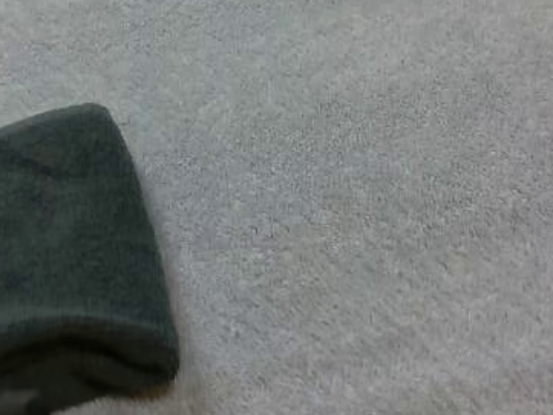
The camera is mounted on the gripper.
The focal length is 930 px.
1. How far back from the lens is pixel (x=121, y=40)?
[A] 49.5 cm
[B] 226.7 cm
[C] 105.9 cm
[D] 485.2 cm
[A] 49.5 cm
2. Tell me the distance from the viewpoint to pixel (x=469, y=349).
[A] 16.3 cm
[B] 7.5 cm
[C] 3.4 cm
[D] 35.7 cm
[D] 35.7 cm
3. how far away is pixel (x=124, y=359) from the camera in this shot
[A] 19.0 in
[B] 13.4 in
[B] 13.4 in
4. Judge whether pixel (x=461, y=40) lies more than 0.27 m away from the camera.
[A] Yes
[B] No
[A] Yes
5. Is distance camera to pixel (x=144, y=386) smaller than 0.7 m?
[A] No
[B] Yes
[B] Yes
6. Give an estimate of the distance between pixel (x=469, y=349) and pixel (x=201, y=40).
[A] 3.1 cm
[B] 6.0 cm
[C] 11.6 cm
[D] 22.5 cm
[D] 22.5 cm
